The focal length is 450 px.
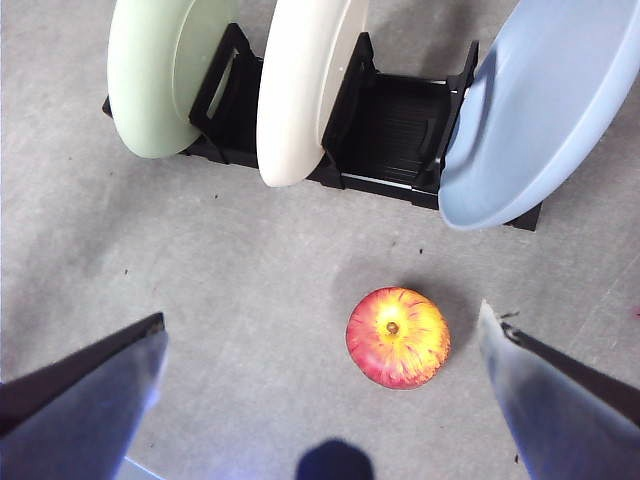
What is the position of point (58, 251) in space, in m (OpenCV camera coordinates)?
(-0.300, 0.014, 0.506)

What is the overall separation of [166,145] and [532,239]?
31.5 cm

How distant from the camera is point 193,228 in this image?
460mm

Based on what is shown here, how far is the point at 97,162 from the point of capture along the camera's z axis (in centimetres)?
52.9

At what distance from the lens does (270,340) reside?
39.9 cm

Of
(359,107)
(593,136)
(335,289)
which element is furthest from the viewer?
(359,107)

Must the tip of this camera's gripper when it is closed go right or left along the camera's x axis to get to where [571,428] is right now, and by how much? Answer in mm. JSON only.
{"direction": "right", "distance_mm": 31}

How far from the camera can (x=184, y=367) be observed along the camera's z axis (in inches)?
16.35

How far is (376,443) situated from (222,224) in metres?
0.39

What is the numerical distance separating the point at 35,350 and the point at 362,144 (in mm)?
400

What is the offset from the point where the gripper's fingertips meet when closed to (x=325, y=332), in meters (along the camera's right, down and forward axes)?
(-0.002, 0.055, 0.253)

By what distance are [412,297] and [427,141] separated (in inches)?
6.12

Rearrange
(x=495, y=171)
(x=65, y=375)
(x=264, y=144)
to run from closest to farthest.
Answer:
(x=65, y=375), (x=264, y=144), (x=495, y=171)

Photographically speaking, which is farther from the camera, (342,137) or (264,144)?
(342,137)

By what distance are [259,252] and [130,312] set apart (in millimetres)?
147

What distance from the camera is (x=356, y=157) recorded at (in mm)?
417

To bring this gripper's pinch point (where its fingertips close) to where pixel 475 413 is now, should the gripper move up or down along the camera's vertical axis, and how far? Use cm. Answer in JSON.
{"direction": "down", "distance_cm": 10.2}

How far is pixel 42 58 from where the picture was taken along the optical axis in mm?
624

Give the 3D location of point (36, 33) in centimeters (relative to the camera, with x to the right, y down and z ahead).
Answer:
(-41.9, -29.5, 64.7)

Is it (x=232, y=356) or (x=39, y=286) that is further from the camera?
(x=39, y=286)

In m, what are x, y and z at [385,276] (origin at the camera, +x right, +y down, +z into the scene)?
(0.049, 0.033, 0.385)

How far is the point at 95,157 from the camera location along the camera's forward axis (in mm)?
534

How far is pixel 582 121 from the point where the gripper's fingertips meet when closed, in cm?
15.9

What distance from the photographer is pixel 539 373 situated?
0.09m

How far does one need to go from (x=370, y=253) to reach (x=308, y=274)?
0.06 meters

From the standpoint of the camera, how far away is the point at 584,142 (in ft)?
0.69

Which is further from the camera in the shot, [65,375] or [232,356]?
[232,356]
